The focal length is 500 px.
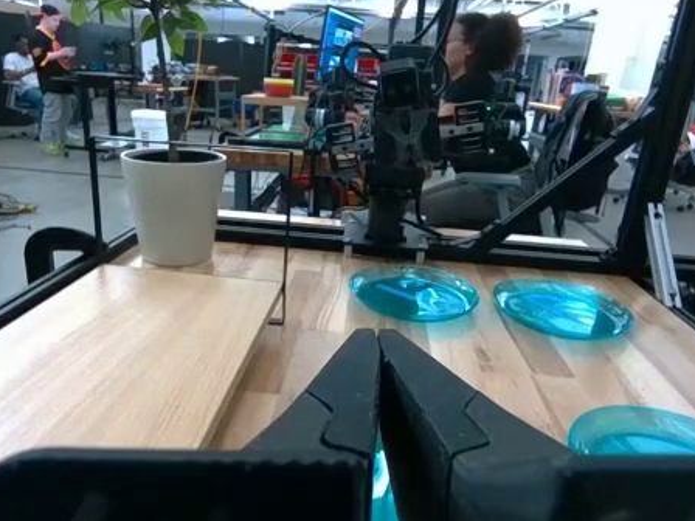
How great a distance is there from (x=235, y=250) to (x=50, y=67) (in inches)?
196.45

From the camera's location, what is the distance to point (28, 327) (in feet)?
1.347

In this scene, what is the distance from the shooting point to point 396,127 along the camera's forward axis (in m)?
0.575

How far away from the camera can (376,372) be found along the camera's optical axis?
0.081 meters

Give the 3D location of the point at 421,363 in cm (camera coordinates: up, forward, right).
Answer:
(-1.8, 8.6, 1.2)

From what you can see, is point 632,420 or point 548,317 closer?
point 632,420

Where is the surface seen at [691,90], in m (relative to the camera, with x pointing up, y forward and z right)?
(0.219, 0.656, 0.444)

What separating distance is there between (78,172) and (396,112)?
198.05 inches

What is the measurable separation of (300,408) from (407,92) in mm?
553

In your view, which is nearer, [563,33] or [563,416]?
[563,416]

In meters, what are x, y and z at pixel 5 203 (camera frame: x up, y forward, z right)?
(0.412, 3.569, -2.490)

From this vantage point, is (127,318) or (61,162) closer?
(127,318)

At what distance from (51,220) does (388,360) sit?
391.6 cm

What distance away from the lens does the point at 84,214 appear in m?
3.611

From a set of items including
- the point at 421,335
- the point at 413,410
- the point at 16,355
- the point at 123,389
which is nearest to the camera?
the point at 413,410

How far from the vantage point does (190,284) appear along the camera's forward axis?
50.9 cm

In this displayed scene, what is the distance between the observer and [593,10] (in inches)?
158.88

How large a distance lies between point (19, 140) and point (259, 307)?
633.5 centimetres

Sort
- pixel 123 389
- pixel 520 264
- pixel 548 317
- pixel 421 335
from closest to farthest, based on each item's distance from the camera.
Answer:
1. pixel 123 389
2. pixel 421 335
3. pixel 548 317
4. pixel 520 264

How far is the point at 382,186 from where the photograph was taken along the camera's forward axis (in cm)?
72.9

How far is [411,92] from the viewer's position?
1.884ft

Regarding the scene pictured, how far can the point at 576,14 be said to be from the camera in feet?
13.338

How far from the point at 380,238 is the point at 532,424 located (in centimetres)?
40.7
